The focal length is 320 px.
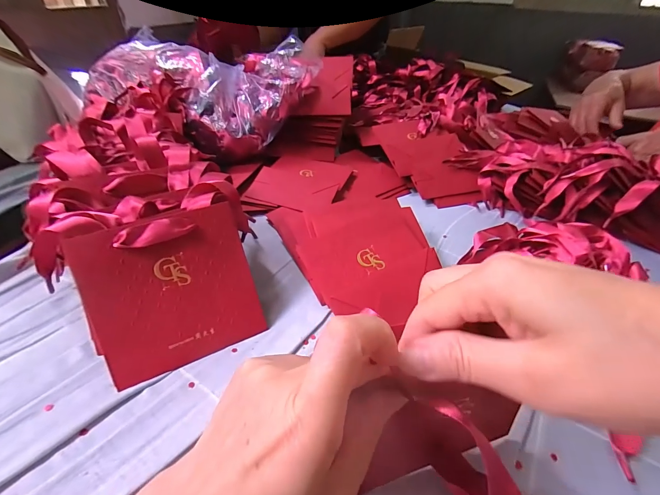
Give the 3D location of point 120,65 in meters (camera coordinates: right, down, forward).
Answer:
(-0.379, -0.329, 0.573)

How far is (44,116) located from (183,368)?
597mm

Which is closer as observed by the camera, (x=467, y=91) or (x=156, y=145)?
(x=156, y=145)

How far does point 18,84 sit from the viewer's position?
0.557 meters

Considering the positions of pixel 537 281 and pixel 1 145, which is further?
pixel 1 145

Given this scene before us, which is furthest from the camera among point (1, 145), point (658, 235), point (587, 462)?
point (1, 145)

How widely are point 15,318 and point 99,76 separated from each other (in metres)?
0.468

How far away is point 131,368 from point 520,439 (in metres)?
0.337

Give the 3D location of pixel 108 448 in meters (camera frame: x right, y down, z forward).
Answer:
(-0.173, 0.157, 0.247)

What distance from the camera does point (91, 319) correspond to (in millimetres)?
287

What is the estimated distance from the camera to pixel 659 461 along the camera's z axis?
251 mm

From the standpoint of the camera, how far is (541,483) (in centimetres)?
23.8

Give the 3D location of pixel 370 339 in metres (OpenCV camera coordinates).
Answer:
(0.016, 0.036, 0.124)

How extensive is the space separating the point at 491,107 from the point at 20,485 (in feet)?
3.417

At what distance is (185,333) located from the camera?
30.4 cm

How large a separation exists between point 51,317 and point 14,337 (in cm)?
3.2

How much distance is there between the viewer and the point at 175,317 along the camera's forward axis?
301mm

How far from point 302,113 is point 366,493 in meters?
0.551

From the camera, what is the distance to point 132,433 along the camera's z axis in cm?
25.6

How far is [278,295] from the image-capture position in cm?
37.3

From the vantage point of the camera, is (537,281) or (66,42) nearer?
(537,281)

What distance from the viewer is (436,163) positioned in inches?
21.97

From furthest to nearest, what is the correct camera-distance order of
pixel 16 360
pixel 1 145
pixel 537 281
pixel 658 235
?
pixel 1 145 → pixel 658 235 → pixel 16 360 → pixel 537 281
